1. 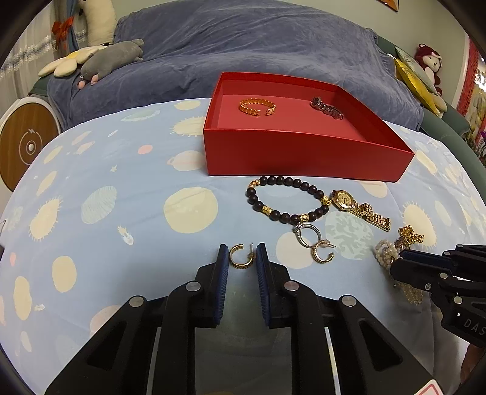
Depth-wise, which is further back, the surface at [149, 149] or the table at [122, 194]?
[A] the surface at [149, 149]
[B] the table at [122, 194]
[A]

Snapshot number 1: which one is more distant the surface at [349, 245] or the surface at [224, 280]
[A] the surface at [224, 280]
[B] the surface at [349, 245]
[B]

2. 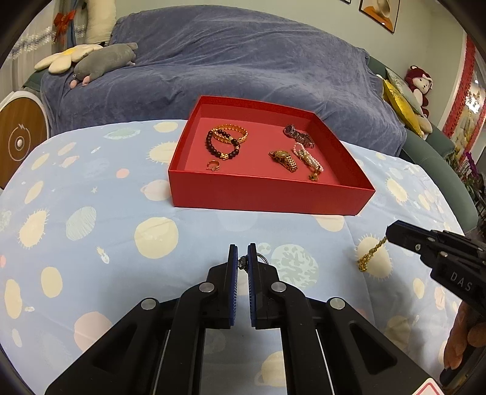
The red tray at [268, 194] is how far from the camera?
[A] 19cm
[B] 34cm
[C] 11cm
[A]

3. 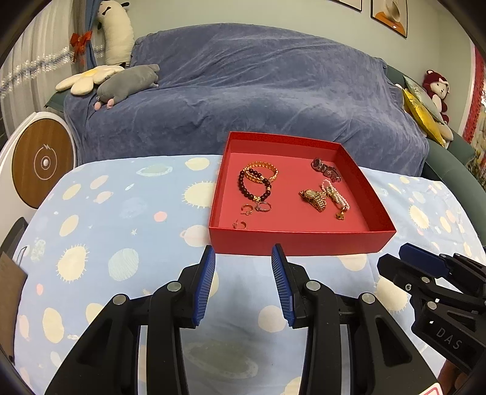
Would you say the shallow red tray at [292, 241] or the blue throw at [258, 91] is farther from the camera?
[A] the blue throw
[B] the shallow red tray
[A]

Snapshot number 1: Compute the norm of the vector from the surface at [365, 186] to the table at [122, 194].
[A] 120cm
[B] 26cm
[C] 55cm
[B]

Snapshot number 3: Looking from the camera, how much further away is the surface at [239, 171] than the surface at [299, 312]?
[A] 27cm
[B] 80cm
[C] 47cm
[A]

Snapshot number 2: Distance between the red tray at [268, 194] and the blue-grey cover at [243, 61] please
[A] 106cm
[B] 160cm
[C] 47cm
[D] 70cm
[A]

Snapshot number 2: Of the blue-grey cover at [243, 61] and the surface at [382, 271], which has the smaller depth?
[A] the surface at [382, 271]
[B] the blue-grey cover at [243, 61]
[A]

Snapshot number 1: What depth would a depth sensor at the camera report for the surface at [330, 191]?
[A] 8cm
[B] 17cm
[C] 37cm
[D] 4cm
[B]

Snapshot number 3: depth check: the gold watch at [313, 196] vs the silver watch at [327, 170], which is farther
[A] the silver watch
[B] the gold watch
[A]

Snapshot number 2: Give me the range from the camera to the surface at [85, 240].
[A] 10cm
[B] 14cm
[B]

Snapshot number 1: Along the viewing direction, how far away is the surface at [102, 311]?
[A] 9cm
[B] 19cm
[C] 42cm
[A]

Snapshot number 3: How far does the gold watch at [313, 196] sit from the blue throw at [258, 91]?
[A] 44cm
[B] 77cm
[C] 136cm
[B]

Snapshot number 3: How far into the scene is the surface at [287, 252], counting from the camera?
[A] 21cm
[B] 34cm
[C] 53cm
[A]

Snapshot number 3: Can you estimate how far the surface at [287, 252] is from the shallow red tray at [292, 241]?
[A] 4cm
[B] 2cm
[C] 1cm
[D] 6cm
[B]

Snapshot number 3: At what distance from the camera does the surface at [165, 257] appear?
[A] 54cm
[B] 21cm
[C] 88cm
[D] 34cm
[B]

